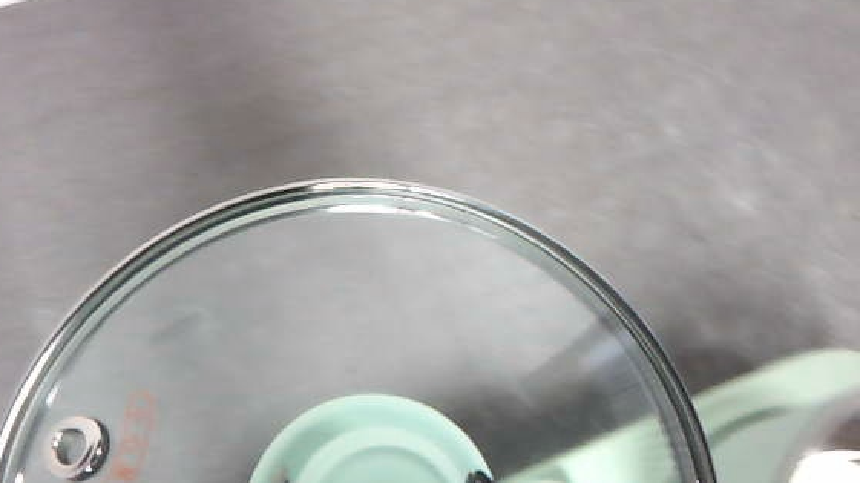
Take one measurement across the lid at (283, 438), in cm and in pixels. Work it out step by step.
Real size ≈ 14.9 cm
Edges: (0, 438), (701, 438)
Size in the image = 701 − 0 = 701 px
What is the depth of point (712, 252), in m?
0.42
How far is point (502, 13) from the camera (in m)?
0.45
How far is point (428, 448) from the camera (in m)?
0.11
